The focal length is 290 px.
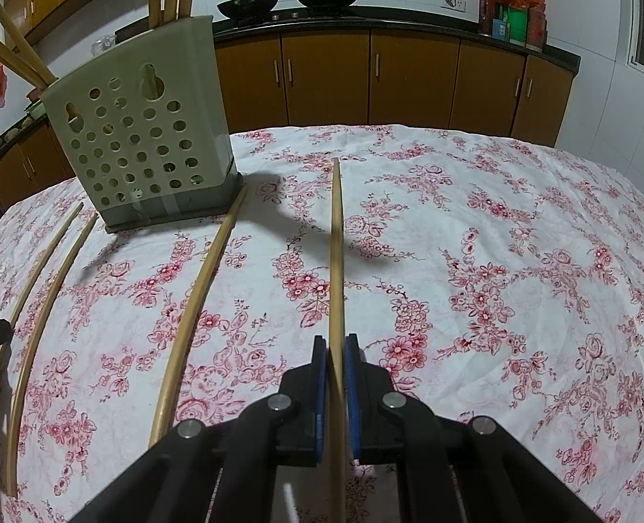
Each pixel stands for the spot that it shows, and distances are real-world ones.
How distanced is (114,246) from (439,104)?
142.8 cm

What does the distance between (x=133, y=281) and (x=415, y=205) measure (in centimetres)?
20.8

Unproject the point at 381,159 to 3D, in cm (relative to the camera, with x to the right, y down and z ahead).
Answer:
(5.5, -9.6, 25.7)

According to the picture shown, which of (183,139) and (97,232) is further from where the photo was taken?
(97,232)

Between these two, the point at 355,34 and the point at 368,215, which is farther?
the point at 355,34

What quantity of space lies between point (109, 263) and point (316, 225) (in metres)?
0.162

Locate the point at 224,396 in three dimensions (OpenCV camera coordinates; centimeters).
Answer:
(-4.5, 6.0, 11.6)

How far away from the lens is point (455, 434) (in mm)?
65

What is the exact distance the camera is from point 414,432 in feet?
0.207

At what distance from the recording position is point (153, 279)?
167mm

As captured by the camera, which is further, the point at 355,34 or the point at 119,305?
the point at 355,34

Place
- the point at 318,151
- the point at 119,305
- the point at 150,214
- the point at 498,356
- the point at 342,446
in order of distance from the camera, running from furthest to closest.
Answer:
the point at 318,151
the point at 150,214
the point at 119,305
the point at 498,356
the point at 342,446

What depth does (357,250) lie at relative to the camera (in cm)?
17.5

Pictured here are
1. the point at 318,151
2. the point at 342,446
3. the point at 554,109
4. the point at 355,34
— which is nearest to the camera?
the point at 342,446

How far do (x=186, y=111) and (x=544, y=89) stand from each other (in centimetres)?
172.4

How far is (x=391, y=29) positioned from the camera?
36.51 inches

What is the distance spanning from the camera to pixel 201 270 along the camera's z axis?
0.167 metres

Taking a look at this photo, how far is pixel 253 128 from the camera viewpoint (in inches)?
50.35

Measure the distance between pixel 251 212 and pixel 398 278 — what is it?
114mm

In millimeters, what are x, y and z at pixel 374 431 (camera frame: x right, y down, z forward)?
(14, 46, 68)

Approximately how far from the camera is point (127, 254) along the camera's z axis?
0.610 feet

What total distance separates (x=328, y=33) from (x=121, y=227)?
1217 millimetres

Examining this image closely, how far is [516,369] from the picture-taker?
0.112 meters
